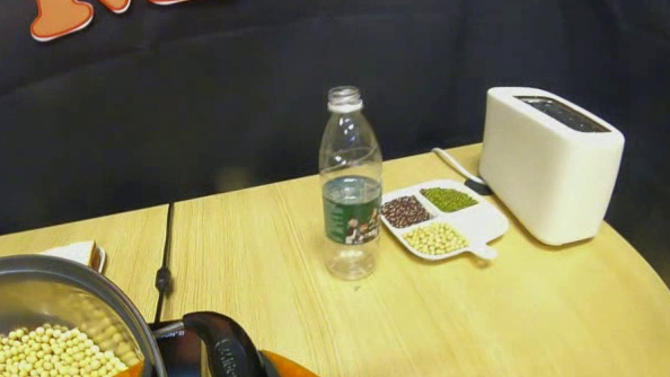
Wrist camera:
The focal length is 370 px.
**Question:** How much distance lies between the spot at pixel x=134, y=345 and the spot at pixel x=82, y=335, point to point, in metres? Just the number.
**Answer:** 0.067

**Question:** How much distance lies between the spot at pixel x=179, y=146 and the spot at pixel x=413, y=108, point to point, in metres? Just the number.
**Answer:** 0.468

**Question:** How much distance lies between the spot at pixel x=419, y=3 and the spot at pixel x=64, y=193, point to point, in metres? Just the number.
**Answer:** 0.819

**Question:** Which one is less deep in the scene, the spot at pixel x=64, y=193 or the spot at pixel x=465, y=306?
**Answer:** spot at pixel x=465, y=306

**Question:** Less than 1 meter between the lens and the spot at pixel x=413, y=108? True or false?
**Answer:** True.

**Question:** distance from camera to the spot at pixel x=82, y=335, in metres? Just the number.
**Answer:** 0.165

